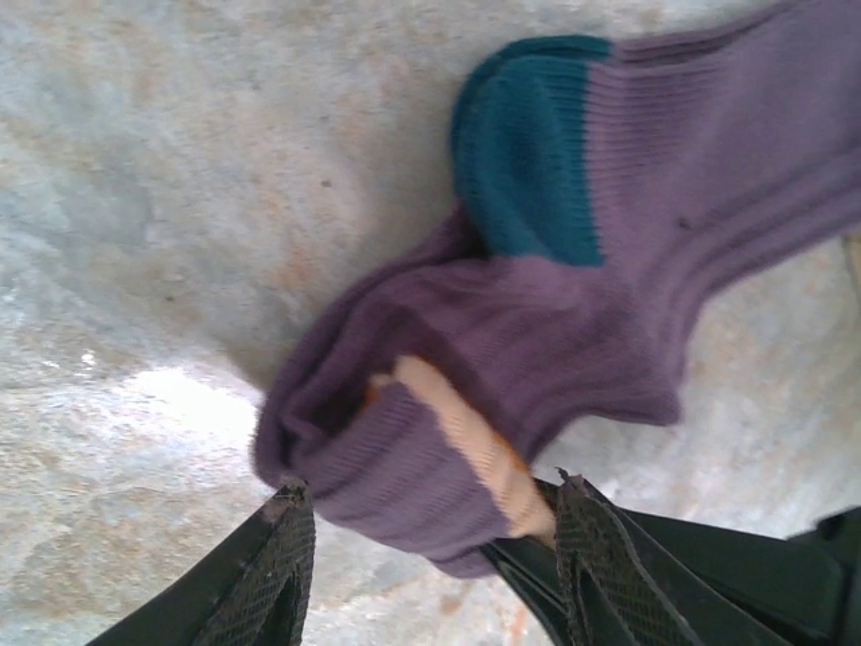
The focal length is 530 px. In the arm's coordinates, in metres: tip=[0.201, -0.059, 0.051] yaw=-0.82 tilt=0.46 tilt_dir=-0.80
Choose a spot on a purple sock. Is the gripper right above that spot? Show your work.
Purple sock: pixel (565, 323)
Going straight down, the gripper lands at: (394, 444)
Error right in the picture ≈ 0.052 m
Error up in the picture ≈ 0.012 m
Picture right, in the arm's axes = (cos(yaw), sin(yaw)) = (cos(-0.82), sin(-0.82)) = (0.682, -0.731)
Picture up, in the arm's axes = (-sin(yaw), cos(yaw)) = (0.731, 0.682)
Move = error right * picture right + error up * picture up = 0.052 * (0.682, -0.731) + 0.012 * (0.731, 0.682) = (0.044, -0.030) m
Goal = tip + move = (0.201, -0.059) + (0.044, -0.030) = (0.245, -0.089) m
Length of the move = sqrt(0.044^2 + (-0.030)^2) = 0.053 m
Lined up (within 0.02 m)? 0.053 >= 0.02, so no
